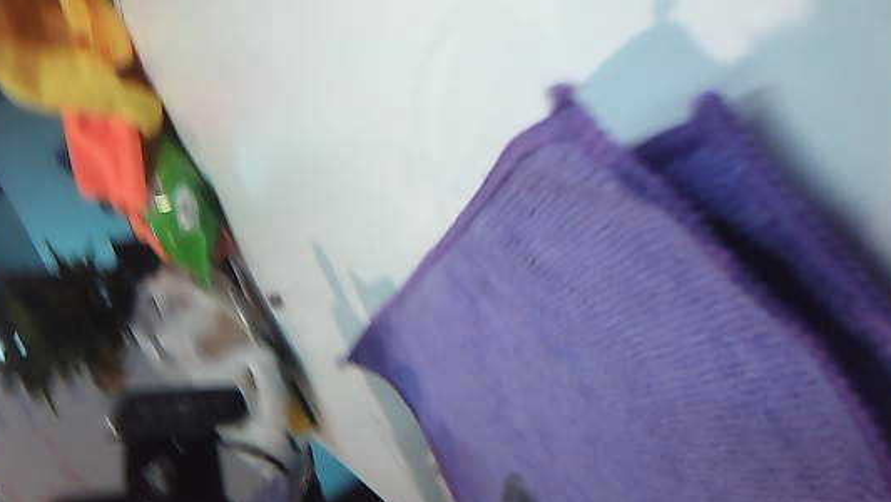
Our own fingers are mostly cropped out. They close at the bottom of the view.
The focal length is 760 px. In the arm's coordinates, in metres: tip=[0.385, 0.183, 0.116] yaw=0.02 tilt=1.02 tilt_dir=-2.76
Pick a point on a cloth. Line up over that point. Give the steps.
Cloth: at (580, 345)
Going straight down, the gripper lands at: (796, 238)
Offset right in the picture ≈ -0.037 m
Offset up in the picture ≈ -0.088 m
Picture right, in the arm's axes = (cos(yaw), sin(yaw)) = (cos(0.02), sin(0.02)) = (1.000, 0.020)
Picture up, in the arm's axes = (-sin(yaw), cos(yaw)) = (-0.020, 1.000)
Move = offset right · picture right + offset up · picture up = -0.037 · (1.000, 0.020) + (-0.088) · (-0.020, 1.000) = (-0.035, -0.089) m
Goal = tip + move = (0.385, 0.183) + (-0.035, -0.089) = (0.350, 0.094) m
Distance to move = √((-0.035)² + (-0.089)²) = 0.096 m
Lined up to begin with (within 0.02 m)? 0.096 ≥ 0.02, so no
